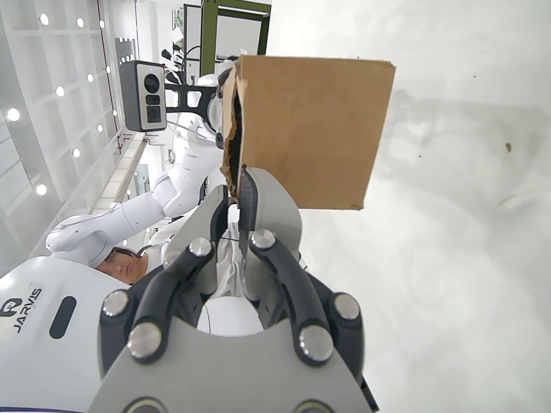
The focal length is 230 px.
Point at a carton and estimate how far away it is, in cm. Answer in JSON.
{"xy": [313, 133], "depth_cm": 12.3}
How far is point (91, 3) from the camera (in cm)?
397.3
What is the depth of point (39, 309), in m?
0.31
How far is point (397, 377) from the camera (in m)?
0.24
